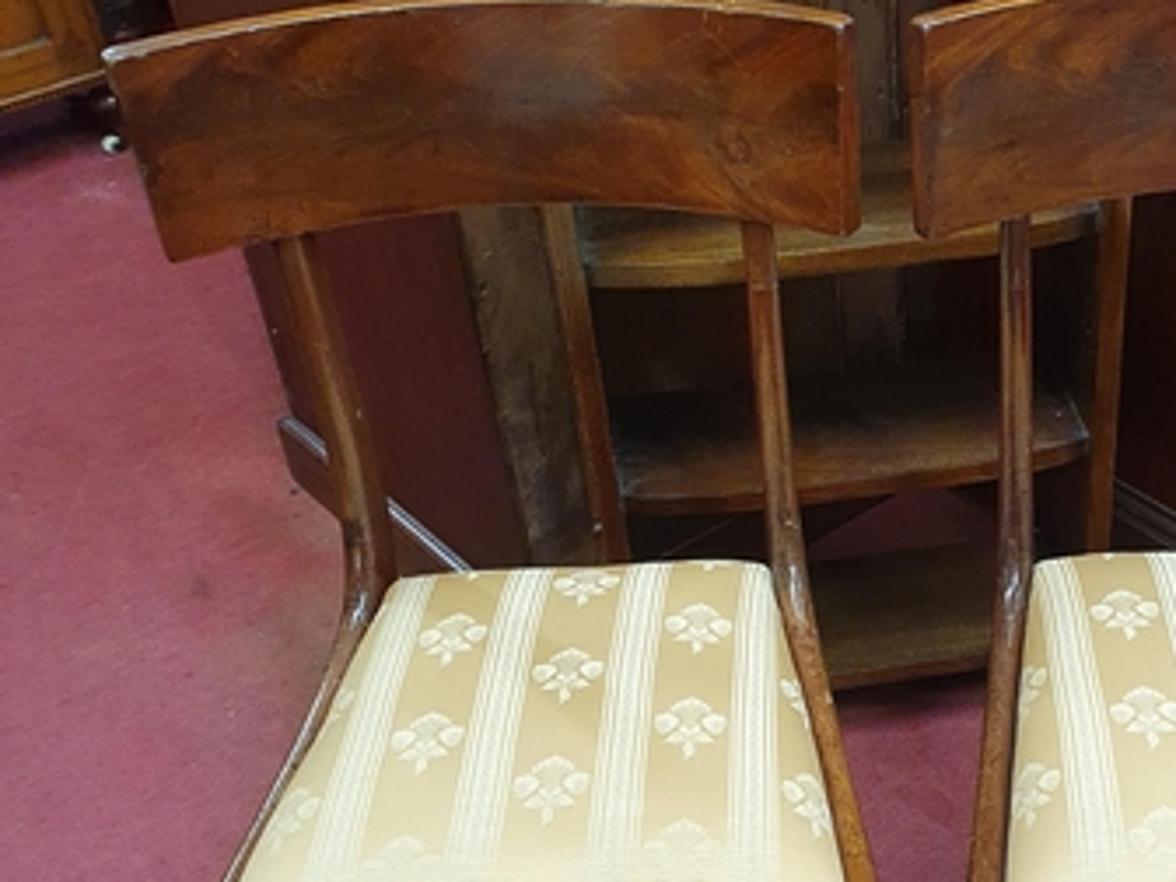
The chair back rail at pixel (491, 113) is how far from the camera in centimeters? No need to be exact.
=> 176cm
